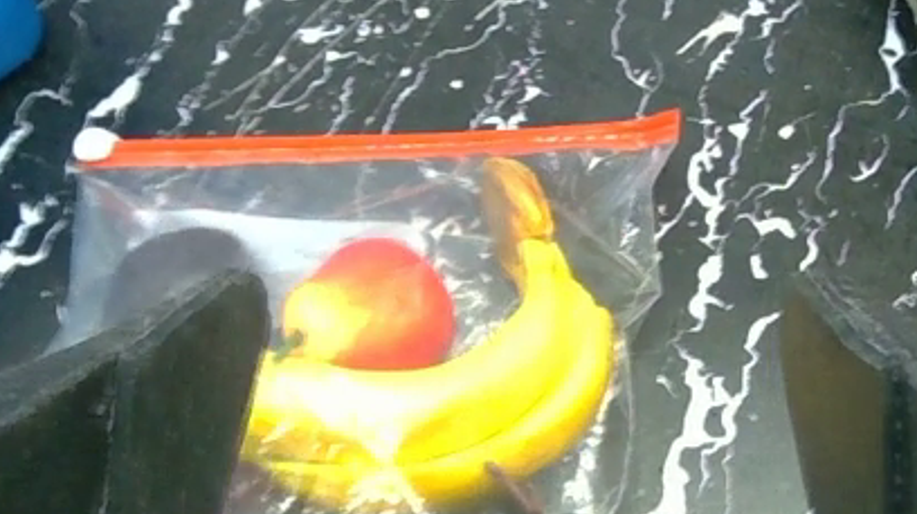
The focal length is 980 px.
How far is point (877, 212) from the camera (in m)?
0.413
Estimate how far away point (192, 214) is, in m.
0.437
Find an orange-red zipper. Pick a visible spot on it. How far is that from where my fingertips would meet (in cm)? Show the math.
Where the fingertips would meet: at (520, 288), depth: about 14.9 cm
Orange-red zipper: at (158, 153), depth: about 45.1 cm
Forward = object depth - fingertip depth = 45.1 - 14.9 = 30.2 cm
Right of the fingertips: about -18.5 cm
Down from the fingertips: about -2.7 cm
Distance = sqrt(forward^2 + right^2 + down^2) = sqrt(30.2^2 + (-18.5)^2 + (-2.7)^2) = 35.5 cm
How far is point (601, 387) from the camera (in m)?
0.350
